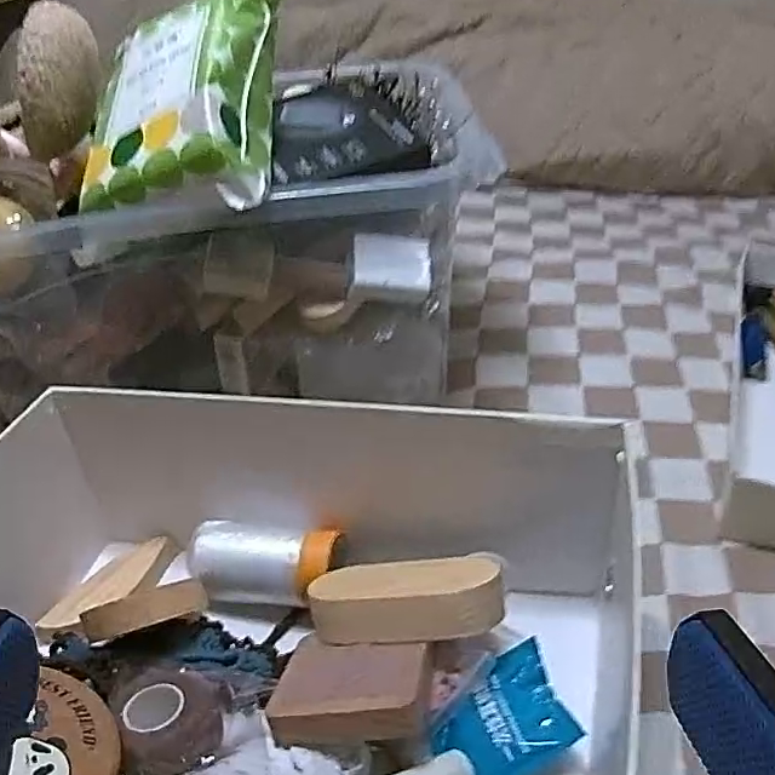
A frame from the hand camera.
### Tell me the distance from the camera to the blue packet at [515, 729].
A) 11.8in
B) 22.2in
A

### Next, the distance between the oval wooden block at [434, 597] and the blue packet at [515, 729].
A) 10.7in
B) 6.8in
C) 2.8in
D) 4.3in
C

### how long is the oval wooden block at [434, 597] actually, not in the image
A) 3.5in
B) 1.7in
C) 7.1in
A

